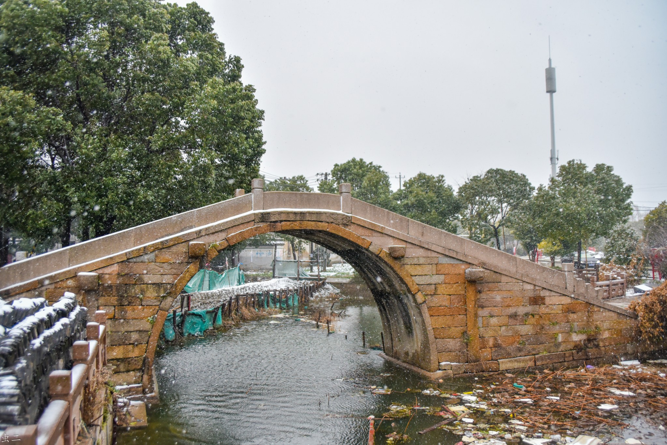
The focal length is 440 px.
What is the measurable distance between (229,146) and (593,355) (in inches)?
492

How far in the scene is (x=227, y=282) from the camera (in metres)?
22.2

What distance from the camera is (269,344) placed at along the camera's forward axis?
14492 millimetres

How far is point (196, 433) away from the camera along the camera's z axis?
7871mm

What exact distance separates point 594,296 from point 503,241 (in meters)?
26.2

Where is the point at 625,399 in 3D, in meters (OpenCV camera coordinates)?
(6.09, 3.69, 9.25)

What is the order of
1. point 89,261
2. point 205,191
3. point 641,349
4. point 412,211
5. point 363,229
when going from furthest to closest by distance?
point 412,211 → point 205,191 → point 641,349 → point 363,229 → point 89,261

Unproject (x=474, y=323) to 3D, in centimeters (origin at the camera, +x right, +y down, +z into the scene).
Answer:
(337, 243, 1061)

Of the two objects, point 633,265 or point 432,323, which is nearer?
point 432,323

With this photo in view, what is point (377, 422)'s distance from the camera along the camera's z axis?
8.41 metres

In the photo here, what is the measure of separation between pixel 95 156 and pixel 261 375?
25.3ft

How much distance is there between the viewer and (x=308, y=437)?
7.73 metres

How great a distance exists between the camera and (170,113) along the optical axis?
1459 cm

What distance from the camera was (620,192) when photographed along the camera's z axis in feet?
95.0

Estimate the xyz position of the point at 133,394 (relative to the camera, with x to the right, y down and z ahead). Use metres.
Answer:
(-3.94, 3.38, 8.71)

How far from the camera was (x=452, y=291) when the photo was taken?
35.1ft

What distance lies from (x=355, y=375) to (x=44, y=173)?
10.4 meters

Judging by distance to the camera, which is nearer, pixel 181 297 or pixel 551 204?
pixel 181 297

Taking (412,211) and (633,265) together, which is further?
(412,211)

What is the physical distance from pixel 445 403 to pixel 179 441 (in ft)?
17.0

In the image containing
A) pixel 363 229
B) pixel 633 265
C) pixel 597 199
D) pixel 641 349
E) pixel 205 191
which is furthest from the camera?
pixel 597 199

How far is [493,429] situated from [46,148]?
1454 cm

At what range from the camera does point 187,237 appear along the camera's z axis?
9.16 m
